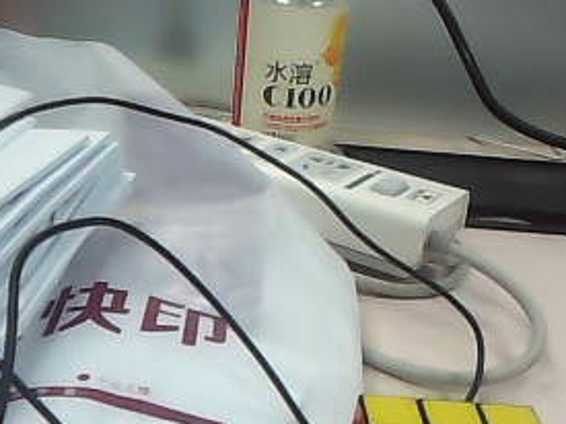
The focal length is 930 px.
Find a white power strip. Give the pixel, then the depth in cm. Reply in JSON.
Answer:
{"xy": [355, 192], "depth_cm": 47.5}

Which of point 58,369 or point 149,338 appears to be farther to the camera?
point 149,338

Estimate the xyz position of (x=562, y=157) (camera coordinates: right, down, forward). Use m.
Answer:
(0.197, -0.037, 0.685)

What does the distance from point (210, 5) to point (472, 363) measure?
0.33 meters

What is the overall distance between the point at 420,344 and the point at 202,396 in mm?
142

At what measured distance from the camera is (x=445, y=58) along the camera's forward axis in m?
0.68

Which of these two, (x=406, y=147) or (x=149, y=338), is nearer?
(x=149, y=338)

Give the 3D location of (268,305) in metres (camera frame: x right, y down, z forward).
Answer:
(-0.006, 0.039, 0.390)

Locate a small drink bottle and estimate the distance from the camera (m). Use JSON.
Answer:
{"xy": [293, 29], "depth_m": 0.542}

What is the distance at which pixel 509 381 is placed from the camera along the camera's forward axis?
16.47 inches

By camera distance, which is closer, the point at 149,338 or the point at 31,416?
the point at 31,416

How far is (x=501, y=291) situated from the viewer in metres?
0.49

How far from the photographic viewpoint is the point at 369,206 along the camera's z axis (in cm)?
46.5

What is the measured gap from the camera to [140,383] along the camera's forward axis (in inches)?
12.76

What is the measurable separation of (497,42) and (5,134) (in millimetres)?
406

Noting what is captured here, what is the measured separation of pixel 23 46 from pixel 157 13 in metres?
0.18

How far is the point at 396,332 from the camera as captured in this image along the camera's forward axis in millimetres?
444

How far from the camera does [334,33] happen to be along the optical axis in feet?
1.81

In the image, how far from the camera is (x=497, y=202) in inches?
22.99
